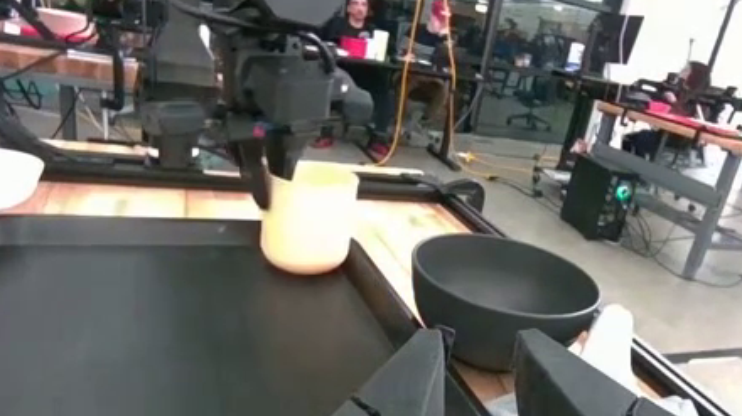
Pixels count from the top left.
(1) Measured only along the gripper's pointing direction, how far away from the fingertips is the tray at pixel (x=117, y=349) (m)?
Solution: 0.234 meters
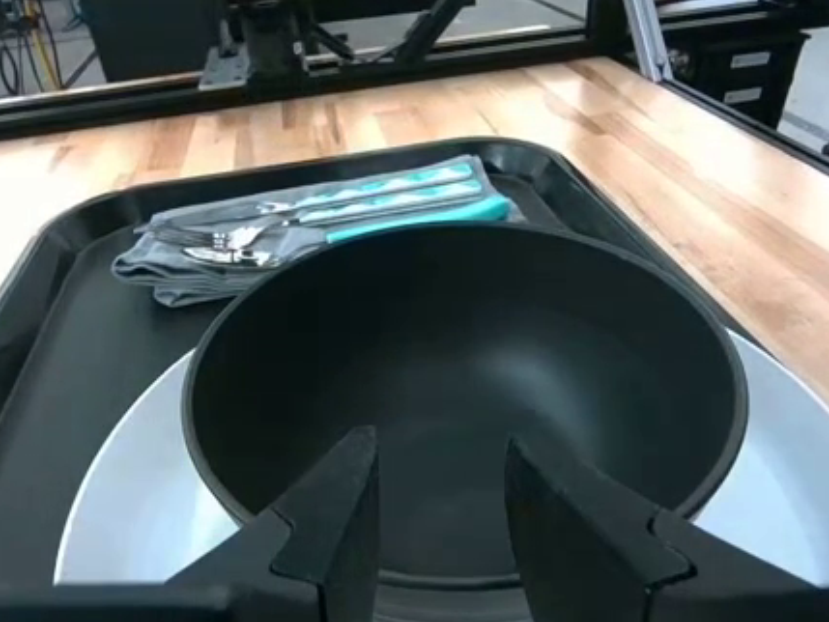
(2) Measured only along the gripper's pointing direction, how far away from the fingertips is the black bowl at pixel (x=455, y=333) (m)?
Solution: 0.136 meters
